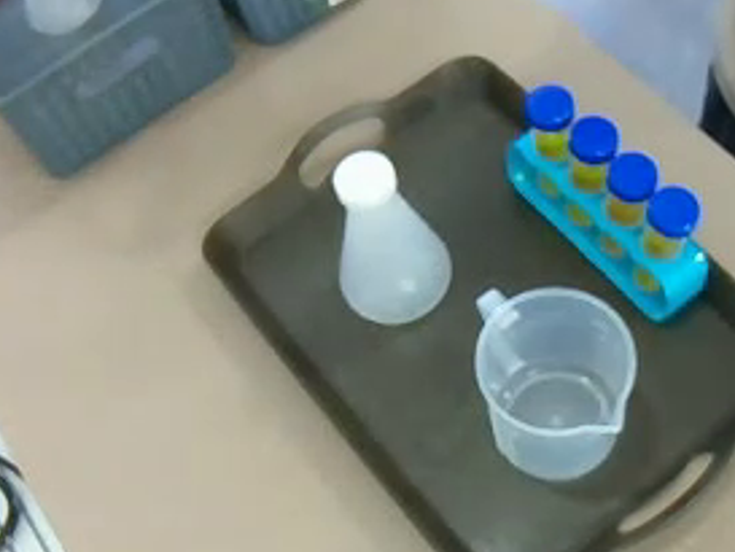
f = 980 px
**Question:** Check whether the distance from the camera to the point at (542, 539) exceeds 110 centimetres.
1. Yes
2. No
**Answer:** 2. No

**Question:** whats closer to the camera the point at (429, 184) or the point at (615, 327)
1. the point at (429, 184)
2. the point at (615, 327)
**Answer:** 2. the point at (615, 327)

**Question:** Can you tell how far the point at (259, 157) is from the camera?
1. 328.5 centimetres
2. 83.4 centimetres
3. 165.5 centimetres
4. 651.8 centimetres
**Answer:** 2. 83.4 centimetres

**Question:** What distance is the point at (467, 262) from the camera at?
1. 74.2 centimetres
2. 136.3 centimetres
3. 250.3 centimetres
**Answer:** 1. 74.2 centimetres

**Question:** Guess how far the point at (127, 243) is from the lens.
1. 117.5 centimetres
2. 81.6 centimetres
**Answer:** 2. 81.6 centimetres

**Question:** Say the depth of the point at (197, 39).
1. 152.8 centimetres
2. 83.6 centimetres
3. 25.0 centimetres
4. 45.7 centimetres
**Answer:** 2. 83.6 centimetres

